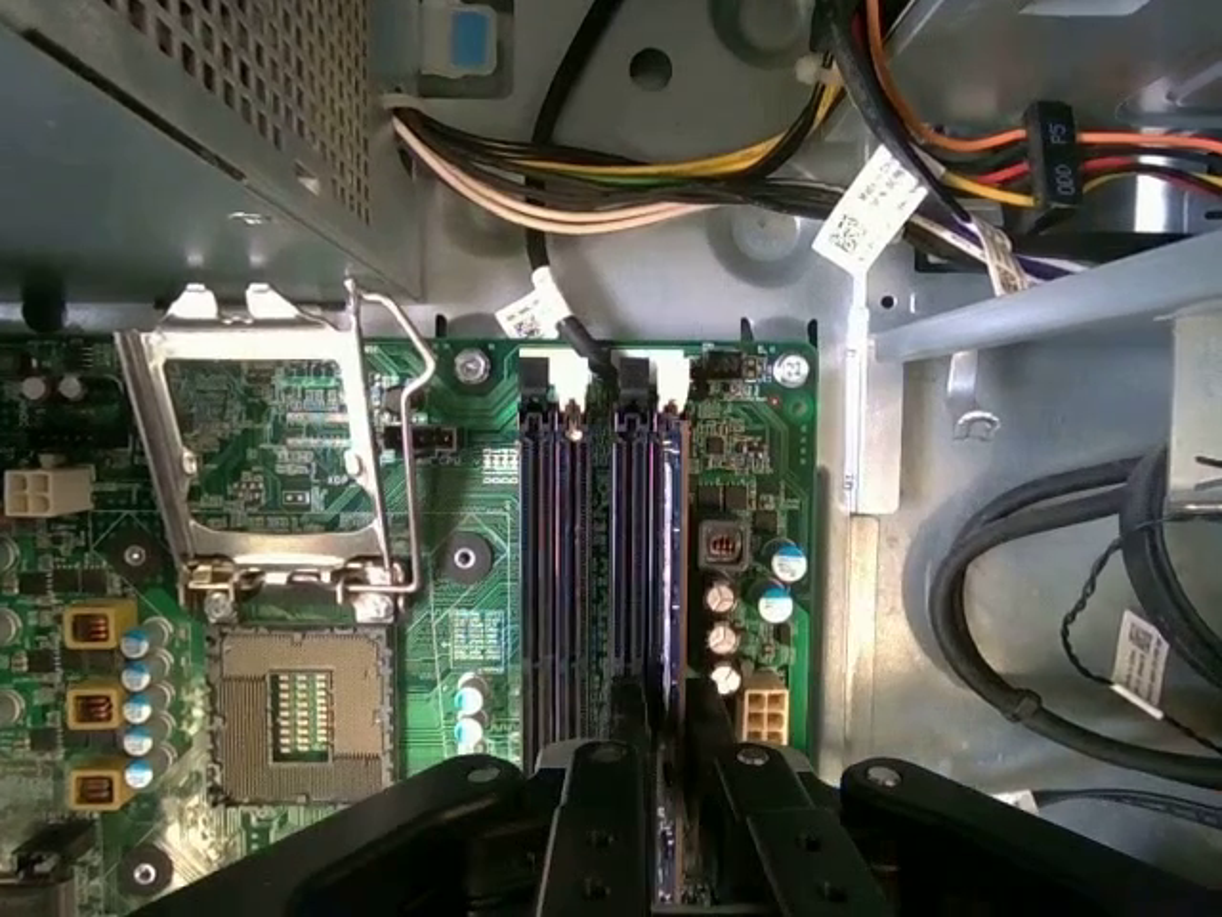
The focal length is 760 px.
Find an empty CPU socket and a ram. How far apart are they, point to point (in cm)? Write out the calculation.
Empty CPU socket: at (302, 713), depth ~ 17.2 cm
Ram: at (669, 575), depth ~ 15.4 cm
Gap across the image ~ 8.9 cm
Depth gap = 17.2 - 15.4 = 1.8 cm
Total distance = sqrt(gap across the image**2 + depth gap**2) = sqrt(8.9**2 + 1.8**2) = 9.1 cm
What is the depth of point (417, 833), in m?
0.09
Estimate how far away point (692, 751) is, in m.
0.13
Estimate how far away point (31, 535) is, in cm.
16.8
